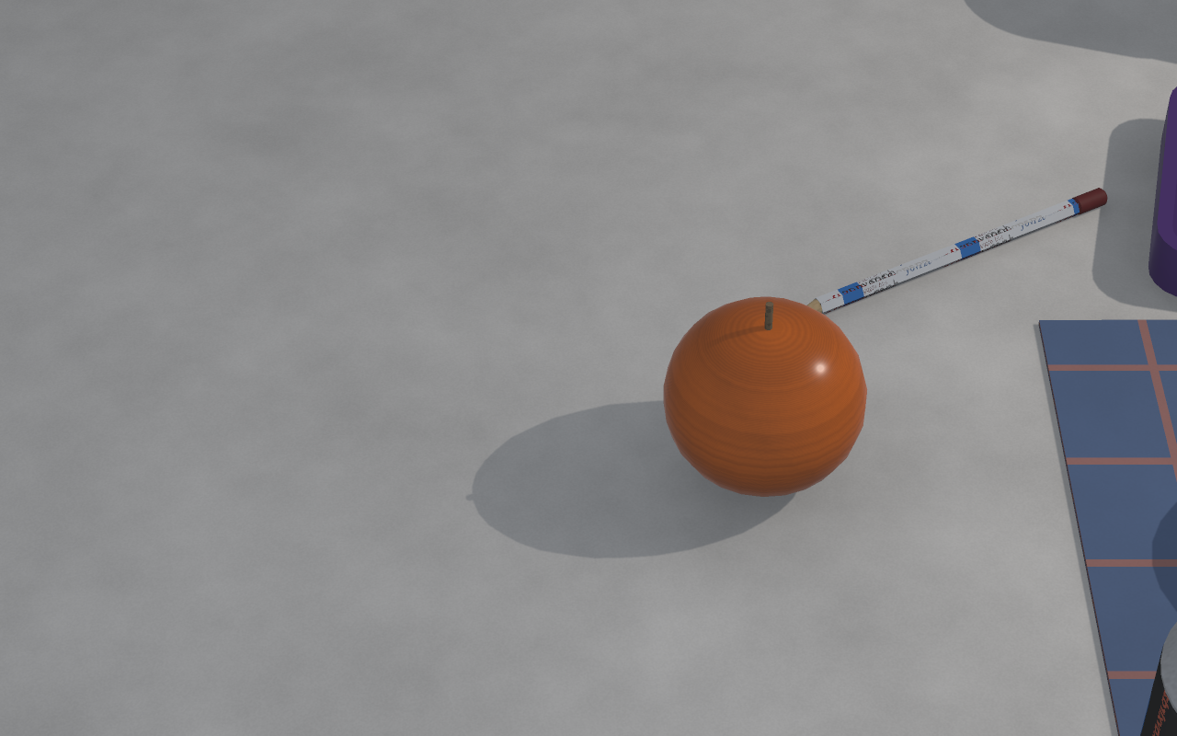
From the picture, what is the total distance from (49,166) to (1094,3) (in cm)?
44.4

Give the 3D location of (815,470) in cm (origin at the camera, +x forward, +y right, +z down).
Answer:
(70.4, 7.3, 3.3)

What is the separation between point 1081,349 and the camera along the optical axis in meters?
0.78

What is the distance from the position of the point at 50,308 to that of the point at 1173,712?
0.46m

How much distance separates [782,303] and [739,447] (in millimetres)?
52

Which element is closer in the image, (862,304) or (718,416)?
(718,416)

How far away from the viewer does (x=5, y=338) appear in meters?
0.80

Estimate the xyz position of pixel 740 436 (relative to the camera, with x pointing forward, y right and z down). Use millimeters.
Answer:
(694, 48, 22)

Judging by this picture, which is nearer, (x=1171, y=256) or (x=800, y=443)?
(x=800, y=443)

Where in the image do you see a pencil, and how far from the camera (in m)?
[959,251], 0.813 m

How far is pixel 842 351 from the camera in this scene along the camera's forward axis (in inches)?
27.79

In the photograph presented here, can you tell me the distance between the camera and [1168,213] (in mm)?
800

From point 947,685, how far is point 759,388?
0.11 m

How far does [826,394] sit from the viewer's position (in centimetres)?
69.5

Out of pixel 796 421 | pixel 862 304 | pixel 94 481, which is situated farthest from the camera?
pixel 862 304

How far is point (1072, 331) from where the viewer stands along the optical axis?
786 millimetres

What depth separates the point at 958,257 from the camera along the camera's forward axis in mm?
813

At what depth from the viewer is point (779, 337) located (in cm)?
69.9
